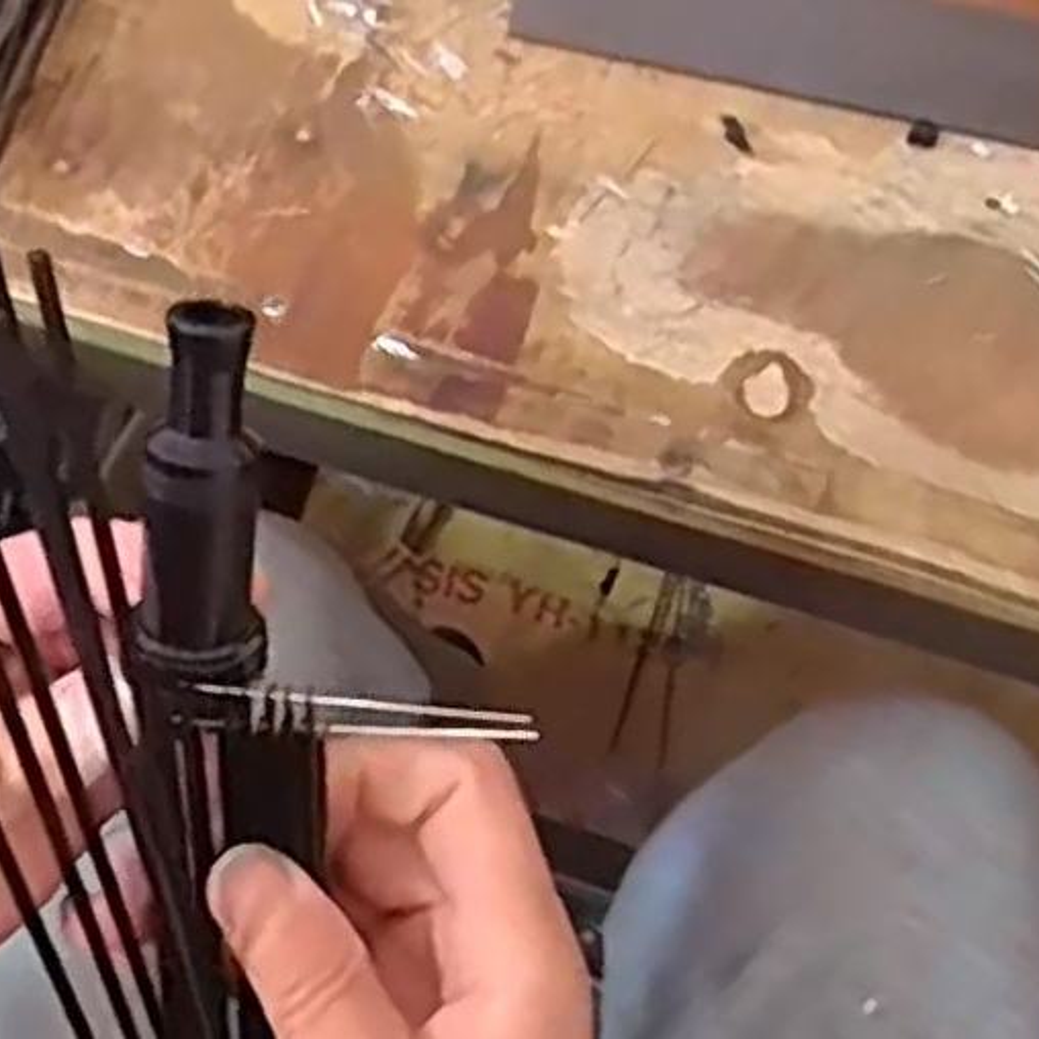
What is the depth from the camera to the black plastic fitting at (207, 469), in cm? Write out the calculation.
Edges: (200, 300), (200, 682)
Real size across the line of sight ~ 6.3 cm
Size in pixels = 682 - 300 = 382 px
Focal length ~ 1440 px
Distance = focal length * real size / size in pixels = 1440 * 6.3 / 382 = 23.7 cm
